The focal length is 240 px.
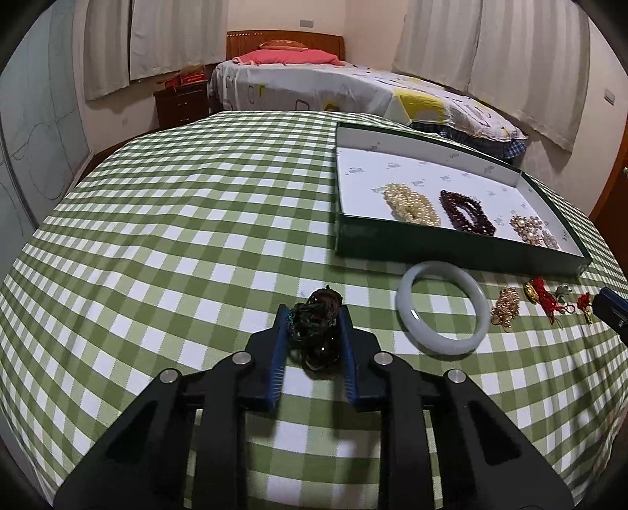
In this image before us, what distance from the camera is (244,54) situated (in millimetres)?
1624

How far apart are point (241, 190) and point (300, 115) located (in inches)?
10.39

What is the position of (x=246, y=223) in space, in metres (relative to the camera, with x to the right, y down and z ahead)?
(-0.053, -0.024, 0.184)

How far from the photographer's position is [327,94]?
0.641m

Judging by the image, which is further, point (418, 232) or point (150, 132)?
point (150, 132)

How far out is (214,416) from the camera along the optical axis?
50 millimetres

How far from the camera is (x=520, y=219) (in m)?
0.208

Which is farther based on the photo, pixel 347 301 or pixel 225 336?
pixel 347 301

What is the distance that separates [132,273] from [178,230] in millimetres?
52

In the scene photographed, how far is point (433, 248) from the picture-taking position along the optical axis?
151 millimetres

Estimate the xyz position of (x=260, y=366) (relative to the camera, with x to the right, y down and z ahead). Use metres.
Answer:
(-0.018, 0.039, 0.075)

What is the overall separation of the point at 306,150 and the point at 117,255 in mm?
245

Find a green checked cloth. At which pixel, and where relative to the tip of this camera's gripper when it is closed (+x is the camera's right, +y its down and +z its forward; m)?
(176, 220), offset (-0.117, -0.063, 0.051)

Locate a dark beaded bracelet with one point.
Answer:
(318,333)

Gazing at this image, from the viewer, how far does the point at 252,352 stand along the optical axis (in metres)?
0.082

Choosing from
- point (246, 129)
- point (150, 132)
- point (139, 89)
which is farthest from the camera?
point (150, 132)

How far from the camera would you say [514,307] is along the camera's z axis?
129 millimetres

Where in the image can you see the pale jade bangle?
(443,308)

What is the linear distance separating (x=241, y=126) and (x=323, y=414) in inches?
16.29

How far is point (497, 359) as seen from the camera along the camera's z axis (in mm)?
111
